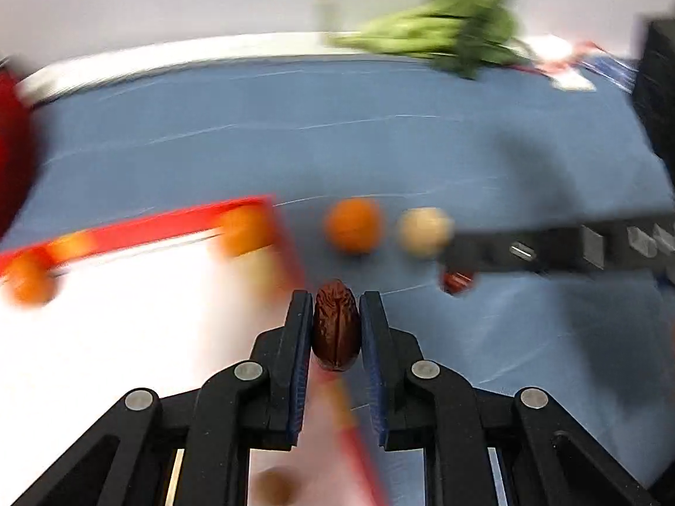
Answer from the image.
If a depth map placed the orange at (x=353, y=221) at the distance where the wrinkled dark red date at (x=338, y=325) really is, would the mapped distance for the orange at (x=353, y=221) be too low or too high?
too low

Nudging the blue quilted cloth at (x=504, y=150) so it sits further from the image's vertical centre line means moving it which way, left or right?
right

Moving straight at a fixed speed, which of the orange at (x=353, y=221) or the wrinkled dark red date at (x=338, y=325) would take the camera more seconds to touch?
the orange

